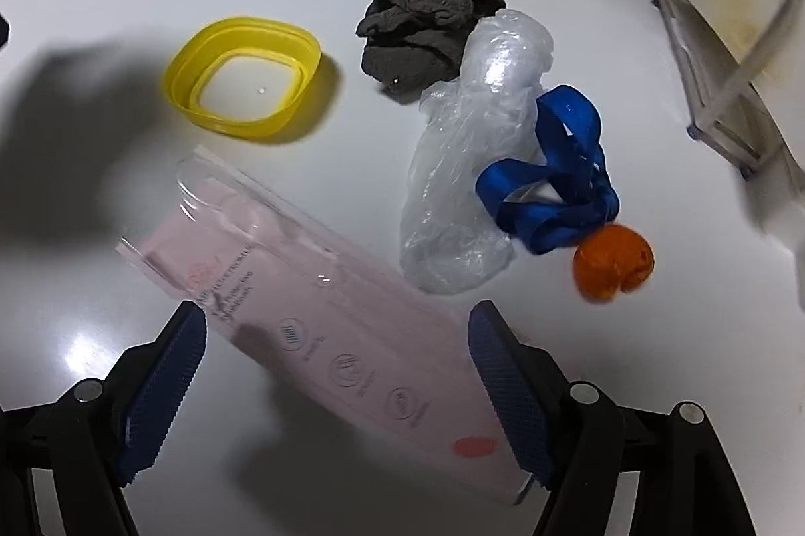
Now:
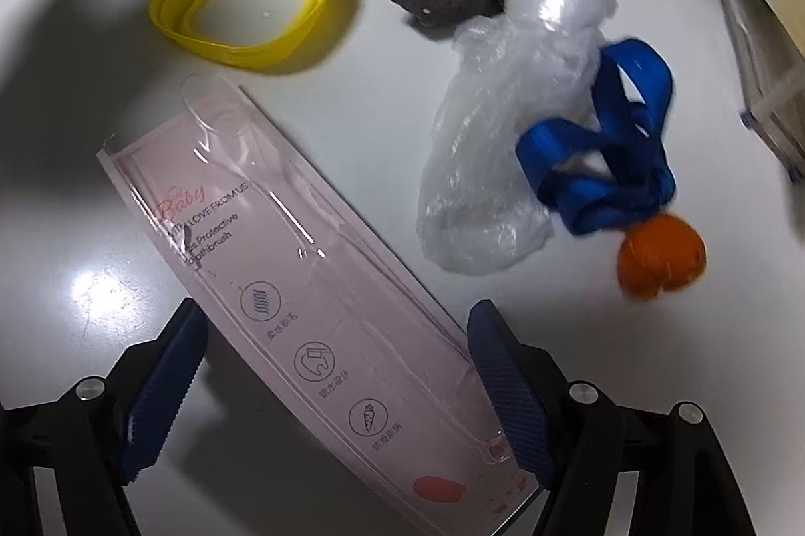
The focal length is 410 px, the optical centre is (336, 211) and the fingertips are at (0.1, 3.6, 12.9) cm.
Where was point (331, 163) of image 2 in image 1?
[327, 214]
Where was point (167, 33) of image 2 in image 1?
[179, 109]
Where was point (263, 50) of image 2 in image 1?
[261, 123]
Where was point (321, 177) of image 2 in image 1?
[321, 226]
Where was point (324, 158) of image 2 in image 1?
[321, 211]
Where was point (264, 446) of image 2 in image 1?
[310, 451]
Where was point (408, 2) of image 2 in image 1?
[379, 74]
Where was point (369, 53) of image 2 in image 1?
[350, 120]
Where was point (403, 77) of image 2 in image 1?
[380, 139]
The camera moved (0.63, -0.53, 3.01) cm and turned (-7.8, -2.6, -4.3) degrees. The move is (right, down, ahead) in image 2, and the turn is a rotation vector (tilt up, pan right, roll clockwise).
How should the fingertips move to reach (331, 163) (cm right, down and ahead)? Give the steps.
In image 1: (327, 214)
Lens distortion: small
With the camera's turn undone = (327, 214) rotated by (7.8, 2.6, 4.3) degrees = (348, 158)
Shift in x = 348 - 331 = 17 px
Pixels from centre = 348 - 336 = 12 px
Depth = (focal length * move right - pixels from centre * move ahead) / shift = (410 * 0.63 - 12 * 3.01) / 17 = (258.3 - 36.12) / 17 = 222.18 / 17 = 13.1 cm
Right of the camera = (x - centre x) * depth / focal length = (331 - 336) * 13.1 / 410 = -0.2 cm
Down from the camera = (y - centre y) * depth / focal length = (163 - 211) * 13.1 / 410 = -1.5 cm
Offset = (right, down, depth) - fingertips = (-0.2, -1.5, 13.1) - (0.1, 3.6, 12.9) = (-0.3, -5.1, 0.2) cm
If I closed now, would that point be between the fingertips? no
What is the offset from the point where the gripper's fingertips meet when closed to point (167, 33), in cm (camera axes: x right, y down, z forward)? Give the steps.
In image 1: (179, 109)
Lens distortion: too large to triangulate
Depth by eye ~ 14.2 cm
Right of the camera ~ -6.7 cm
Down from the camera ~ -7.1 cm
Offset = (right, down, depth) - fingertips = (-6.7, -7.1, 14.2) - (0.1, 3.6, 12.9) = (-6.8, -10.7, 1.3) cm
If I closed now, would that point be between the fingertips? no
